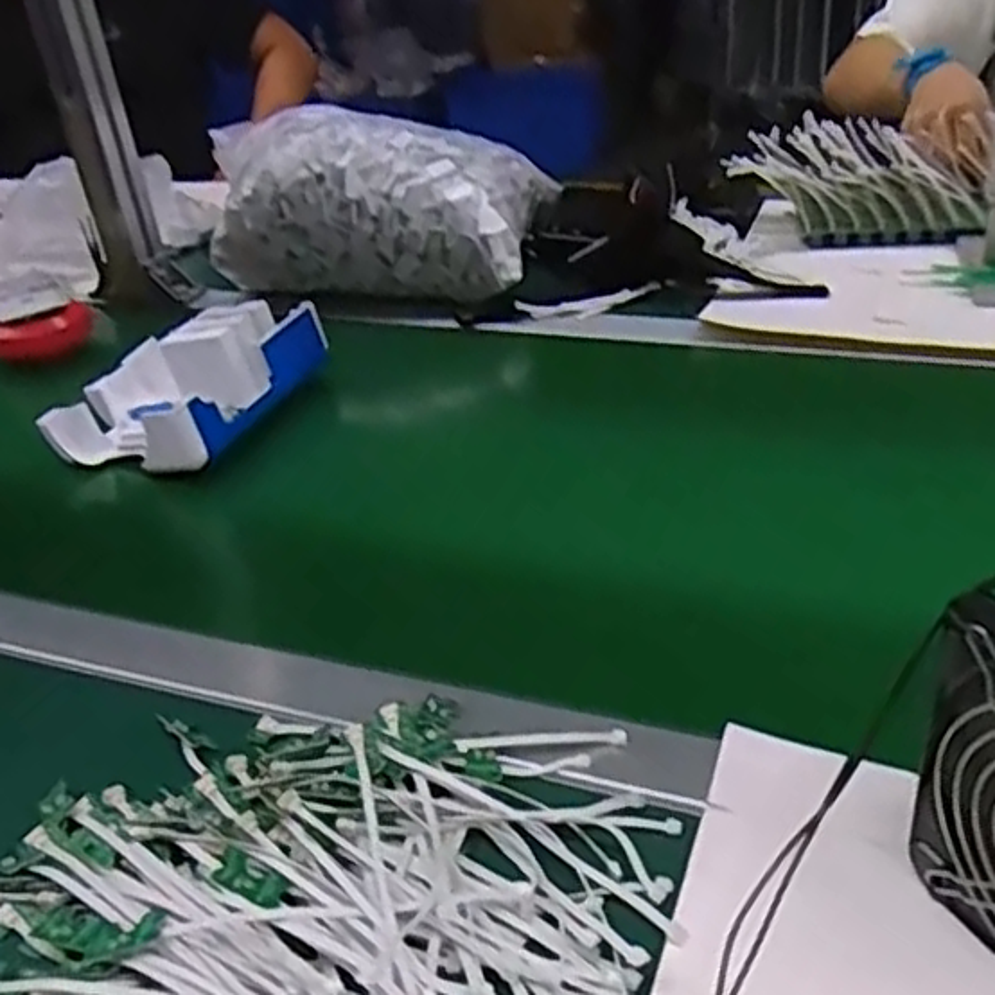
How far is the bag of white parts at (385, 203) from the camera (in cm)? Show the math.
Edges: (221, 168), (560, 186)
Physical span: about 31.3 cm
Span in the image = sqrt((560 - 221)^2 + (186 - 168)^2) = 339 px
Focal length: about 1040 px
Distance from the camera = focal length * physical span / span in the image = 1040 * 31.3 / 339 = 96.0 cm
